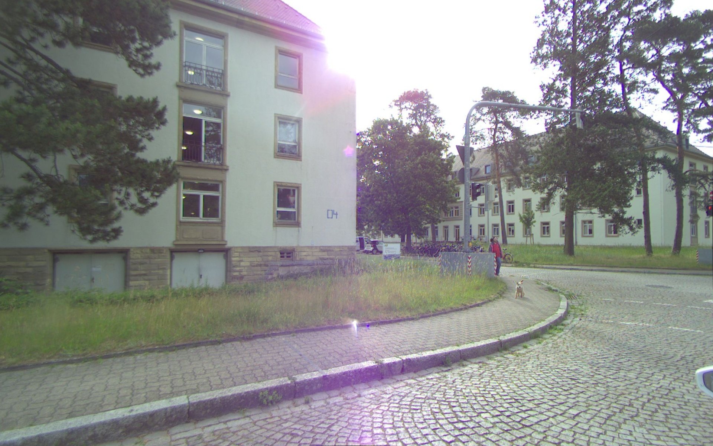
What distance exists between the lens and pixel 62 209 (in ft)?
28.1

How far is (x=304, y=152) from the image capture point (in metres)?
19.9

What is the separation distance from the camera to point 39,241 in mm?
14240

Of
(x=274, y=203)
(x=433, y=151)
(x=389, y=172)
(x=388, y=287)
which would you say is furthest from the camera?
(x=389, y=172)

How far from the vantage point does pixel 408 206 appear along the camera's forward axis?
36441mm

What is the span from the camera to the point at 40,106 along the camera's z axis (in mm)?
9119

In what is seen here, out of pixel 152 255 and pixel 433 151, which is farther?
pixel 433 151

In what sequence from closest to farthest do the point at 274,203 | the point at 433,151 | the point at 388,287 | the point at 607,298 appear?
the point at 388,287, the point at 607,298, the point at 274,203, the point at 433,151

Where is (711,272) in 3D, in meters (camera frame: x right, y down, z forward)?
(15.69, 2.02, 16.27)

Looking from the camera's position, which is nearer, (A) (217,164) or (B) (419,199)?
(A) (217,164)

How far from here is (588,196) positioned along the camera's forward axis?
68.3ft

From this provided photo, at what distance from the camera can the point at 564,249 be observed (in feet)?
87.7

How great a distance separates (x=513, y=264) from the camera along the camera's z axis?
20.5 m

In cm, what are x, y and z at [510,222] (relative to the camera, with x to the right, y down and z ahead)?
(2504, -50, 6064)

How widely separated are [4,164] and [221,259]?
8719mm

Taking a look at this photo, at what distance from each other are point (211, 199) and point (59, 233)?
27.5 ft

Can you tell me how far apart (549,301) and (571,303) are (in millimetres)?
991

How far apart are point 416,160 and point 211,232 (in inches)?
820

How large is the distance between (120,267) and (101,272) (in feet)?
2.32

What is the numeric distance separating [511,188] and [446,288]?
180 ft

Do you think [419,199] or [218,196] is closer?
[218,196]

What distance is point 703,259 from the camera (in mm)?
20375

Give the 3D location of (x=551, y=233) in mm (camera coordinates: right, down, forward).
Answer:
(27651, 1136, 52690)
